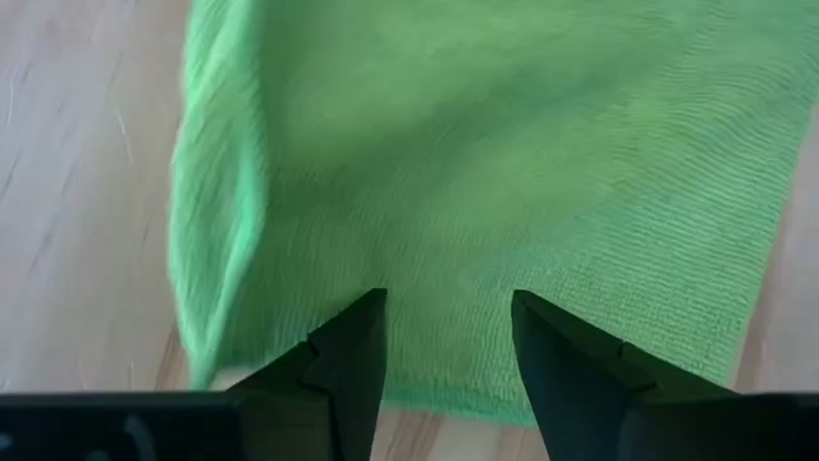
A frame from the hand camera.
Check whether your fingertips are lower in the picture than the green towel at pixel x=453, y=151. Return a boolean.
true
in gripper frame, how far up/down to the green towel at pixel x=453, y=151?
up: 1.4 inches
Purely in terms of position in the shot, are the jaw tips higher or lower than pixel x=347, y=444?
higher
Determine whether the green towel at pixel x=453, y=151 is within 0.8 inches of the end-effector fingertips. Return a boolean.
false
